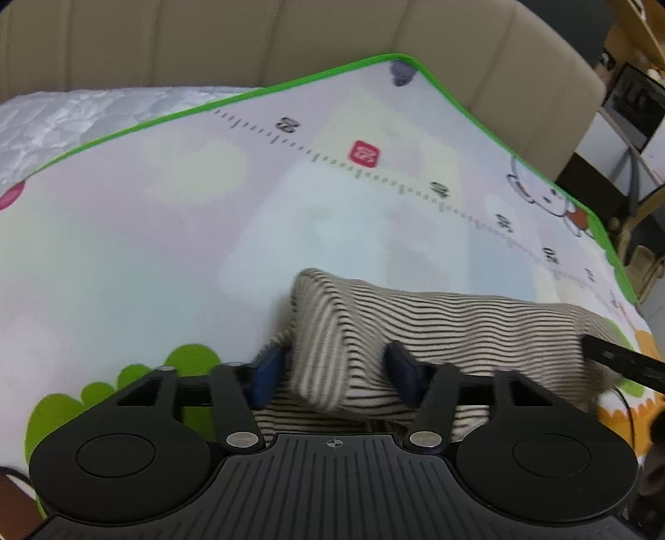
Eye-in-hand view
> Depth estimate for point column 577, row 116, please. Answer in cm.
Somewhere near 46.8 cm.
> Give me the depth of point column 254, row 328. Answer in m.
0.182 m.
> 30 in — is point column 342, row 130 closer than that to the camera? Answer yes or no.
yes
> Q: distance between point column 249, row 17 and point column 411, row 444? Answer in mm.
513 mm
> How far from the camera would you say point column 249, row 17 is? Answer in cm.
It's 32.5 cm away.
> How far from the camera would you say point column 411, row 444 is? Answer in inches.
I'd say 2.4 in.
